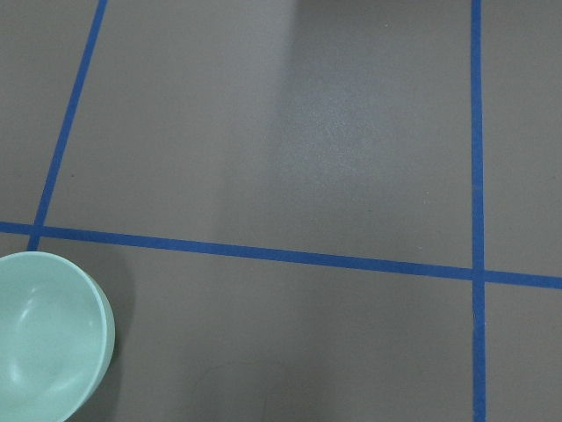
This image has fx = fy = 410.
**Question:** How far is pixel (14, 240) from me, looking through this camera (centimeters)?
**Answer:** 37.8 cm.

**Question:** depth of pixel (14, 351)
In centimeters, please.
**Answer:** 34.5 cm.

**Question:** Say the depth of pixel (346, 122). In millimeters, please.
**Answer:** 390 mm.

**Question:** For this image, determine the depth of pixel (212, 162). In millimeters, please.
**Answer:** 387 mm.

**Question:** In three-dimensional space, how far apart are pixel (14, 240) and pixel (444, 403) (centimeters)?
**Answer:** 40.5 cm.

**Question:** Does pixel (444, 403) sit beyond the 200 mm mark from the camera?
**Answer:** Yes.

